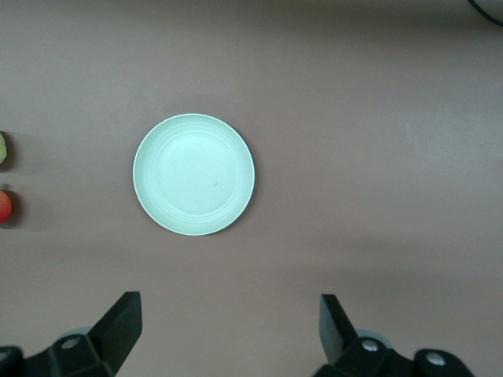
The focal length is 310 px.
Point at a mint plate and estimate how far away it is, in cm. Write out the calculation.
Position in the image: (194, 173)
Edges: (133, 174), (255, 174)
Apparent size = 255 - 133 = 122 px
True size ≈ 22.8 cm
Distance from the camera = focal length * true size / apparent size = 310 * 22.8 / 122 = 57.9 cm
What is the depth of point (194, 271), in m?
0.604
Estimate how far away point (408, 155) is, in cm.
57.3
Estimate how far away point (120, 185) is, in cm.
59.5
